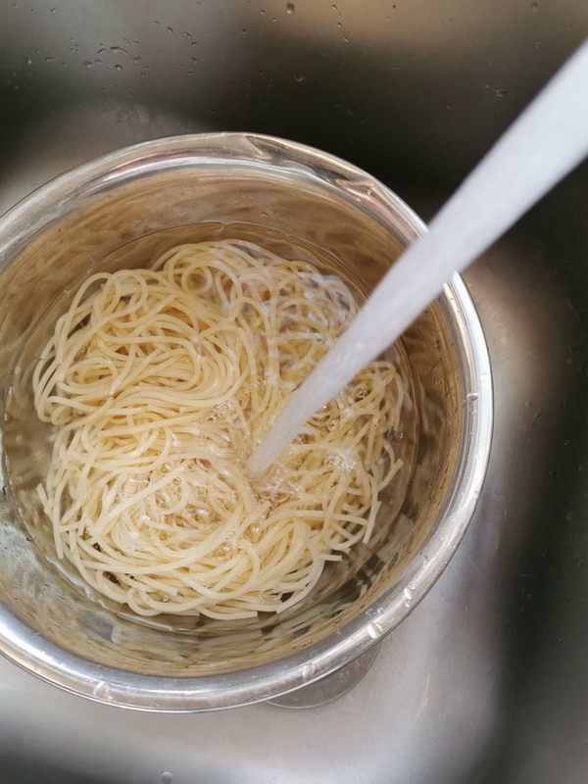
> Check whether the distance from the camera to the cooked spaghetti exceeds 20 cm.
Yes
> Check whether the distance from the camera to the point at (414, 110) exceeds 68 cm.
No
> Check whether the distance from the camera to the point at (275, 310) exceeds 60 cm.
No
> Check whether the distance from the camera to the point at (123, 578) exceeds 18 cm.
Yes
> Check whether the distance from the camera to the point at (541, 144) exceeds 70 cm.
No
